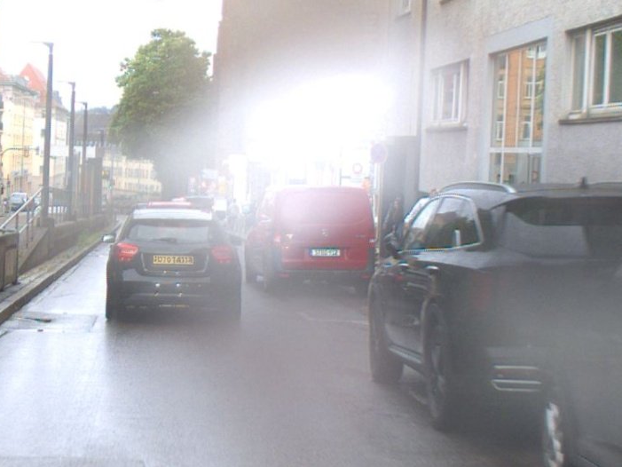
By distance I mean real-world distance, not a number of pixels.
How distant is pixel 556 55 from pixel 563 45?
1.12 feet

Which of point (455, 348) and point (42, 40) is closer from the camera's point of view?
point (455, 348)

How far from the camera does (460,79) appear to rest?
32.3 metres

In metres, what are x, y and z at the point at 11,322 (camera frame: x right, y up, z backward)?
(-3.74, -1.06, -17.64)

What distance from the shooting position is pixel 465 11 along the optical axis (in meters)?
31.3

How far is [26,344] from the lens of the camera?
603 inches

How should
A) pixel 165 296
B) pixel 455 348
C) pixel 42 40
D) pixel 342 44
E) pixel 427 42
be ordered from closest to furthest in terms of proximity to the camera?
pixel 455 348 < pixel 165 296 < pixel 42 40 < pixel 427 42 < pixel 342 44

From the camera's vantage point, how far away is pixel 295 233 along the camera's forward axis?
24571mm

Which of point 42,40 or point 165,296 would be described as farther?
point 42,40

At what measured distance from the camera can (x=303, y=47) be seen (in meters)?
64.6

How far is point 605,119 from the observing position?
21.3 metres

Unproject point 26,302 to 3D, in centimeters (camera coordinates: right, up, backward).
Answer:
(-403, -93, -2006)

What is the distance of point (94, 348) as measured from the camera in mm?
15245

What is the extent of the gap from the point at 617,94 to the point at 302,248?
5.83m

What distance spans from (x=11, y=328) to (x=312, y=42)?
149ft

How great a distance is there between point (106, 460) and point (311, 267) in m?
15.7

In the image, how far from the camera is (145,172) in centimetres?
1786

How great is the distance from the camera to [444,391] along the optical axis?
997cm

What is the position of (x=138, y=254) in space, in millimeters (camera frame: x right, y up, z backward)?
(-2152, -252, -17790)

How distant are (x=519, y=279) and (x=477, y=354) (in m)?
0.53

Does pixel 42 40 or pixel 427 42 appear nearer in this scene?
pixel 42 40

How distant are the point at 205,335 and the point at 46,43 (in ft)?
53.5

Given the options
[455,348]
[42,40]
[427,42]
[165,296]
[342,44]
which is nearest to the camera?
[455,348]
